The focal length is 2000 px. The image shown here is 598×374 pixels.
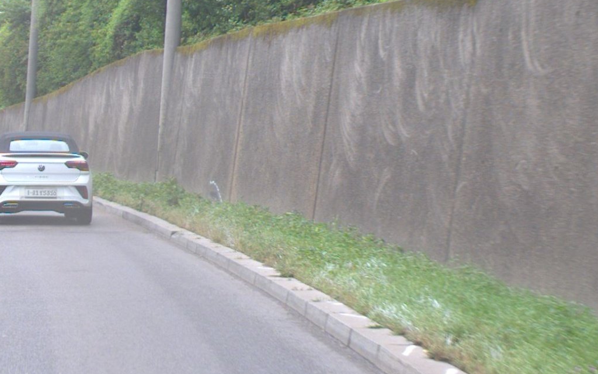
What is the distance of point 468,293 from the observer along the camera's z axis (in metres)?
15.0

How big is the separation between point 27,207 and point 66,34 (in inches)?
1643

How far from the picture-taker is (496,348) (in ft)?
39.2

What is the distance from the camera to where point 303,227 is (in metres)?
25.3

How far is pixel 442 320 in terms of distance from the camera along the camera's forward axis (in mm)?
14057

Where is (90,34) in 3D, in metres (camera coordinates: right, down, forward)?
(-7.25, -5.26, 69.32)

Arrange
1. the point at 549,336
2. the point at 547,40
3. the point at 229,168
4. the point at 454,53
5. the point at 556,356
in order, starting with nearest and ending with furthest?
the point at 556,356
the point at 549,336
the point at 547,40
the point at 454,53
the point at 229,168

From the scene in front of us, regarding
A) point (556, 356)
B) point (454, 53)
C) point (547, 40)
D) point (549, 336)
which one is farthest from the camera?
point (454, 53)

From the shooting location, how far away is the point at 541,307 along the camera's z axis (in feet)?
46.2

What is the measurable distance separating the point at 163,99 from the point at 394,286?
30656mm

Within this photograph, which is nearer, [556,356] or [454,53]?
[556,356]

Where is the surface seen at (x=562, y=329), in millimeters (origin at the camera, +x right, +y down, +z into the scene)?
(1611, 865, 12336)

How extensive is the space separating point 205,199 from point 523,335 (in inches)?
865

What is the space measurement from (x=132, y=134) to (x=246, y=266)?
29423 mm

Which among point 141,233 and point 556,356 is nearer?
point 556,356

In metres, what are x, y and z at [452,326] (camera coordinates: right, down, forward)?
(1.02, 0.93, 13.42)

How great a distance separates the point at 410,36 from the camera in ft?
73.1

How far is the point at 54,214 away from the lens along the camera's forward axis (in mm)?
31781

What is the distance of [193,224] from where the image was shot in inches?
1183

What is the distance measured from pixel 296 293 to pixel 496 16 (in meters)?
3.11

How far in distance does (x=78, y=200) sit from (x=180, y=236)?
345 cm

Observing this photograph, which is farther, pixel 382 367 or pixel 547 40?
pixel 547 40

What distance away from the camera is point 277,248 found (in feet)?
73.0
